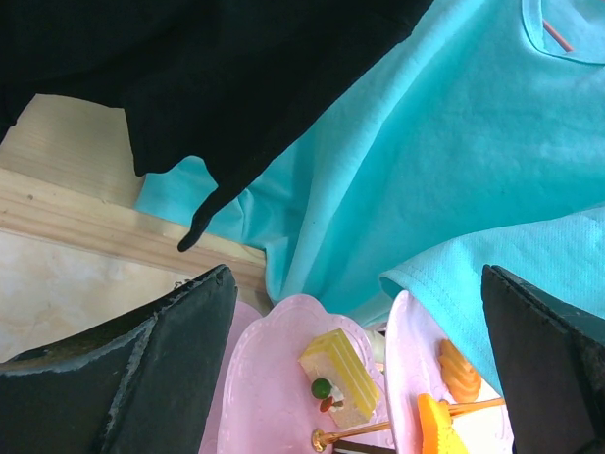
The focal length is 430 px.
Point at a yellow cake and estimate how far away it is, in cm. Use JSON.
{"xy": [341, 371], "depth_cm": 31.6}
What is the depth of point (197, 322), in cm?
11.3
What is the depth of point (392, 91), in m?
0.36
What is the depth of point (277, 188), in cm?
45.8
